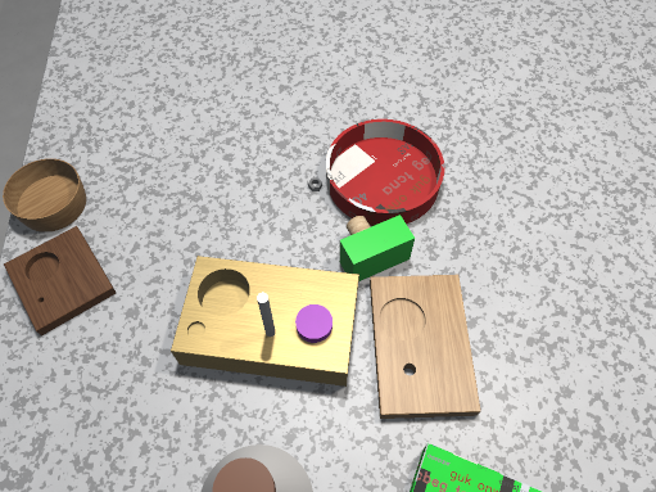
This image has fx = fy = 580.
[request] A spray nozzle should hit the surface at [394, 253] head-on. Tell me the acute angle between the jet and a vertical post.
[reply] About 89 deg
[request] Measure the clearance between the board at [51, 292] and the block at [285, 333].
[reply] About 7.7 cm
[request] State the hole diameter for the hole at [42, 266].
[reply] About 3.2 cm
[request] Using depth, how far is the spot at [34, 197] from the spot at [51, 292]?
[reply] About 12.2 cm
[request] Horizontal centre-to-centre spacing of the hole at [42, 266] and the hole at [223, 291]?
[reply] About 18.3 cm
